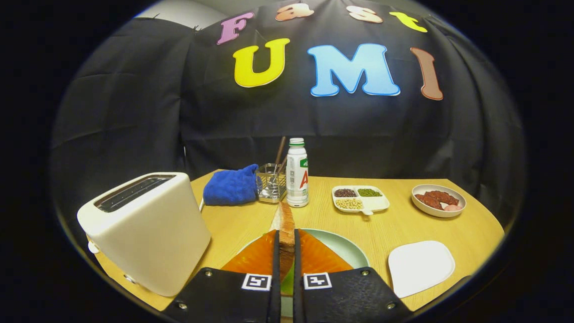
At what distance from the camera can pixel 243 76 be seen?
68.1 centimetres

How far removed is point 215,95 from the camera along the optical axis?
75.3 cm

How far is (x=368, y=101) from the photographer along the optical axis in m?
0.532

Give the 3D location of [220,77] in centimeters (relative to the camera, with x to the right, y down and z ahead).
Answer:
(-35.7, -52.4, 72.2)

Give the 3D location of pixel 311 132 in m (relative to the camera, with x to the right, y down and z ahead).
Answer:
(0.098, -0.134, 0.639)

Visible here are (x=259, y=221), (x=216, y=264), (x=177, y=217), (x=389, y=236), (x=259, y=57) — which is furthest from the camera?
(x=259, y=57)

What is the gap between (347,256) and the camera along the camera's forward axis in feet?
0.676

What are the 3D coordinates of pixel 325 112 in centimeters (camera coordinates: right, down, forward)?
(14.8, -22.2, 60.3)

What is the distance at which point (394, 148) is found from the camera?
552mm

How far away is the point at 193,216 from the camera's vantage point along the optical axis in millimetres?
214

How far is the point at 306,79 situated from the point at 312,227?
62.0 cm

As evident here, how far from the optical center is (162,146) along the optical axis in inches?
30.62

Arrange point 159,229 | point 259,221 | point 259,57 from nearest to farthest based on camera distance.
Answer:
point 159,229, point 259,221, point 259,57

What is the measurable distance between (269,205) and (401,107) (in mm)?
632

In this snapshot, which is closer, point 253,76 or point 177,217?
point 177,217

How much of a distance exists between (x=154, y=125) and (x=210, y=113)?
1.233ft

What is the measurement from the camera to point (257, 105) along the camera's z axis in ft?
2.274

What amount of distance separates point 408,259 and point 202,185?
0.679 meters

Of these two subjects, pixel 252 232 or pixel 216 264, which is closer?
pixel 216 264

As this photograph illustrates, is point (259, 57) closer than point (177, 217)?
No

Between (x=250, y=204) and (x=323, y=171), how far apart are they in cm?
34.8

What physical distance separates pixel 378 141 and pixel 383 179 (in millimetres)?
180

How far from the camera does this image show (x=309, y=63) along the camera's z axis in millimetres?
577
